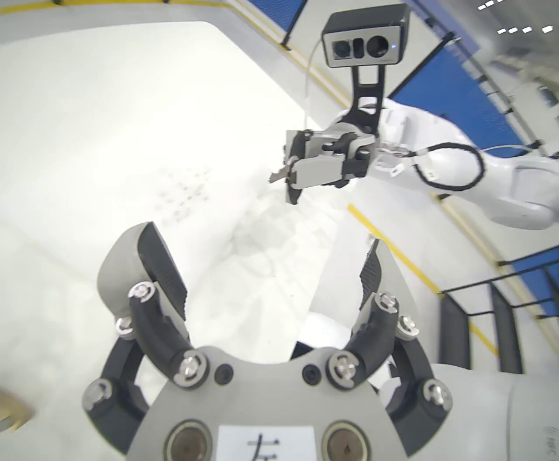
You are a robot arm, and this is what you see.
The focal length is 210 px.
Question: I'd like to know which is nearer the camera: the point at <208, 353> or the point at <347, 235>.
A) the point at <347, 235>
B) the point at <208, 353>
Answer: B)

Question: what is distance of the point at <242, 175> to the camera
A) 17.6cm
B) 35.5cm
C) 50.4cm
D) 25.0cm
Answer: B)

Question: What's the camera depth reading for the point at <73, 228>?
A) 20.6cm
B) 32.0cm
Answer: A)

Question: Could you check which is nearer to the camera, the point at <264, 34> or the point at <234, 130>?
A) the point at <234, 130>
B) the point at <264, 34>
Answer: A)

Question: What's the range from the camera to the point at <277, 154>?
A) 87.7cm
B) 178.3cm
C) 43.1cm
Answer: C)

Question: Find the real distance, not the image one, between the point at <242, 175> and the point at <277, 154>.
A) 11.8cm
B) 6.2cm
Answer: A)

